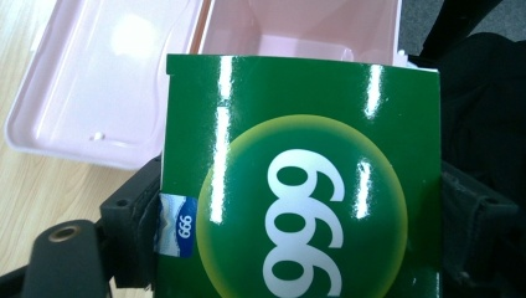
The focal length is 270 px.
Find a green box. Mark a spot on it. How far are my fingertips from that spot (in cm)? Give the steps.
Where the fingertips would meet: at (286, 167), depth ~ 11.4 cm
Green box: at (300, 216), depth ~ 7.2 cm
Forward = object depth - fingertip depth = 7.2 - 11.4 = -4.2 cm
Right of the fingertips ~ 0.0 cm
Down from the fingertips ~ 1.0 cm
Total distance = sqrt(forward**2 + right**2 + down**2) = sqrt((-4.2)**2 + 0.0**2 + 1.0**2) = 4.3 cm
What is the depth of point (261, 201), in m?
0.07
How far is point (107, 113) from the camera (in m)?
0.25
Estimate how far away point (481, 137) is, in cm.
33.5
